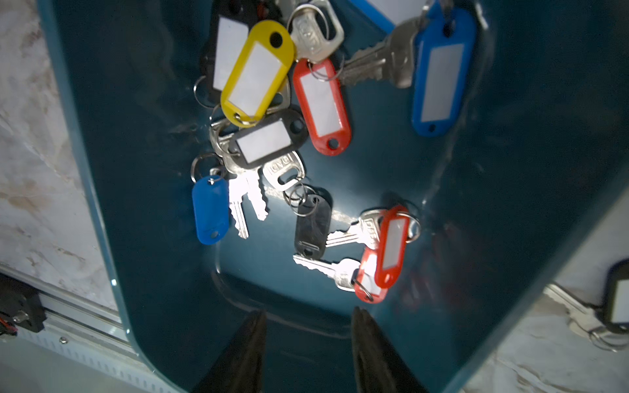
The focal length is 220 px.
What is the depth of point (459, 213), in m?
0.108
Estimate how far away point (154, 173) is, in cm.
10.9
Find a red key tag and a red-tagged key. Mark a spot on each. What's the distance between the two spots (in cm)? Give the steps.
Red key tag: pixel (363, 283), depth ≈ 15.2 cm
Red-tagged key: pixel (319, 97), depth ≈ 11.3 cm
Offset across the image ≈ 10.8 cm
Depth offset = 15.2 - 11.3 = 3.9 cm
Total distance = √(offset across the image² + depth offset²) = √(10.8² + 3.9²) = 11.5 cm
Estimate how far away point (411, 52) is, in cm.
9.8
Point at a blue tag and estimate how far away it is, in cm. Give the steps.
Pixel: (210, 195)
Edges: (194, 210), (228, 209)
Apparent size = √((228 - 194)² + (210 - 209)²) = 34 px
Physical size ≈ 2.1 cm
Depth = focal length · physical size / apparent size = 220 · 2.1 / 34 = 13.6 cm
